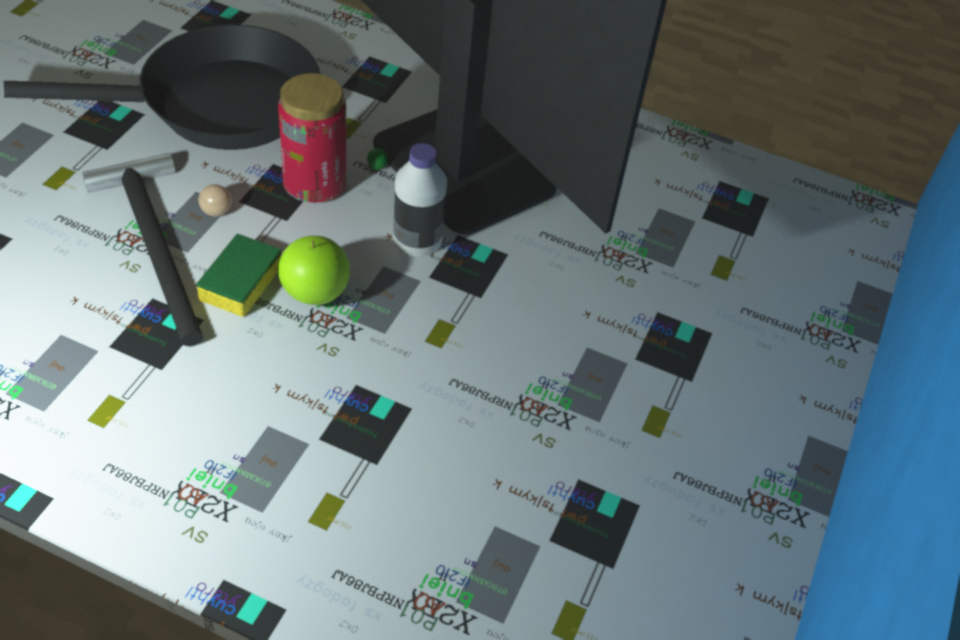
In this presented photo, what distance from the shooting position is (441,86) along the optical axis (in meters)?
1.418

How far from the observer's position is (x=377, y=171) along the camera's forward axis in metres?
1.500

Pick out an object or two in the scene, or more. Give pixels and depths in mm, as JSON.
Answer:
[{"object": "hammer", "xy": [151, 233], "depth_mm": 1358}, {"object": "ball", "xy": [377, 159], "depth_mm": 1481}]

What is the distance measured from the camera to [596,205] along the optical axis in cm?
129.3

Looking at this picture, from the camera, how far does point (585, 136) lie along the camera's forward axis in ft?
4.118

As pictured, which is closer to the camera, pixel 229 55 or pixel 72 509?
pixel 72 509

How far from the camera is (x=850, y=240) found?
4.892 ft

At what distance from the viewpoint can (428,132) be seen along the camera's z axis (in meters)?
1.544

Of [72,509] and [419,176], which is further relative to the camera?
[419,176]

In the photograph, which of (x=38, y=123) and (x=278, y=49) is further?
(x=278, y=49)

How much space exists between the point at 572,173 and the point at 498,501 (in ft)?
1.272

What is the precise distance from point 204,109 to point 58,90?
0.188m

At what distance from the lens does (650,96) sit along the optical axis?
3042mm

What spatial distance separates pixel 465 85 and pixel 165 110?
44.1 centimetres

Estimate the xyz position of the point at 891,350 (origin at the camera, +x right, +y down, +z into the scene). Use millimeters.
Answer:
(452, 33, 1245)

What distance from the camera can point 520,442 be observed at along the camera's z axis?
48.74 inches

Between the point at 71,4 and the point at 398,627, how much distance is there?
109.8 centimetres

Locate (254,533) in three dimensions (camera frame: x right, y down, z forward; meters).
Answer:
(-0.226, 0.214, 1.139)
